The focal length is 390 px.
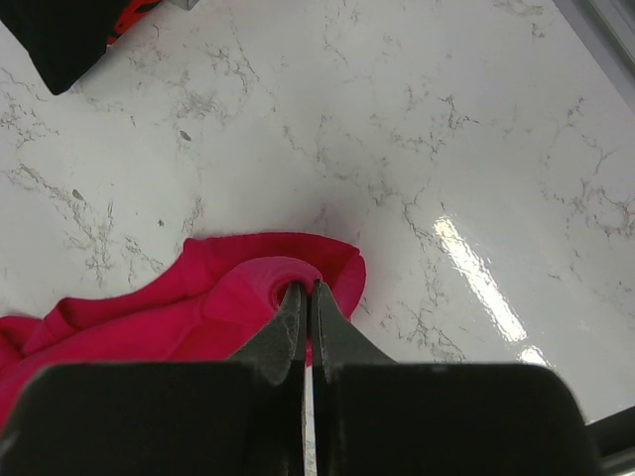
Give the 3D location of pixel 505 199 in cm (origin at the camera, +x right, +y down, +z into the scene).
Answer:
(13.6, -2.8, 27.5)

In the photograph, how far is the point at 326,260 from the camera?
0.984 ft

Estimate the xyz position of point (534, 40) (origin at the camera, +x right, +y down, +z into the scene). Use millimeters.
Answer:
(149, -136, 262)

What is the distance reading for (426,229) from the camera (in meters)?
0.291

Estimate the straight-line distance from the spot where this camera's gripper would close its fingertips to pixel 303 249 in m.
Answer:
0.158

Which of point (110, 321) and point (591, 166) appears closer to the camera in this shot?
point (591, 166)

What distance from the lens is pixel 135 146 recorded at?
1.133ft

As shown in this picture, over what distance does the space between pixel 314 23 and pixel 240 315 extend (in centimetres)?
23.5

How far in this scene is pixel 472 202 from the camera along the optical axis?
0.281 m

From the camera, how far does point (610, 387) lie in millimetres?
270

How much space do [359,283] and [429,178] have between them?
9.4 centimetres

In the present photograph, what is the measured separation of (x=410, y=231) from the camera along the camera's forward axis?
0.294 m

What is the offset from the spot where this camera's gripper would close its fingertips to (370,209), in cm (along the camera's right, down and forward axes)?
(4.4, -4.3, 15.1)

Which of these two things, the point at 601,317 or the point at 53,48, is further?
the point at 53,48

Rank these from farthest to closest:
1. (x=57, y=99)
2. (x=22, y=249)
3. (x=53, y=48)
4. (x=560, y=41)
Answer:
1. (x=22, y=249)
2. (x=57, y=99)
3. (x=53, y=48)
4. (x=560, y=41)

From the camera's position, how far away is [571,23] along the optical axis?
25.7 cm

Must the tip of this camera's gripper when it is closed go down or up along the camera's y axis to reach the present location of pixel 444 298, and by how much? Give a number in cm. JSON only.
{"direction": "down", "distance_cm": 2.5}

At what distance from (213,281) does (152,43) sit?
0.698 ft

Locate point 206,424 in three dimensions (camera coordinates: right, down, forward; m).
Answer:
(-0.009, 0.015, 0.031)

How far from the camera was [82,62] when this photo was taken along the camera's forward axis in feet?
1.048

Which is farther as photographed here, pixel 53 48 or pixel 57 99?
pixel 57 99

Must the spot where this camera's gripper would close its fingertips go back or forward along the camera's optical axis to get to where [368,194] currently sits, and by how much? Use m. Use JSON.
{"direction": "forward", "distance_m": 0.150}

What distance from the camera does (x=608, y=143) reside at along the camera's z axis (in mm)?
257

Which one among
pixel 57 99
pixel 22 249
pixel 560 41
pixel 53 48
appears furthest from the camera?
pixel 22 249

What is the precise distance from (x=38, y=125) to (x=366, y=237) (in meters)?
0.333

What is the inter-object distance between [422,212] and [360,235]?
0.049 m

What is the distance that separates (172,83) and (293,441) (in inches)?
13.32
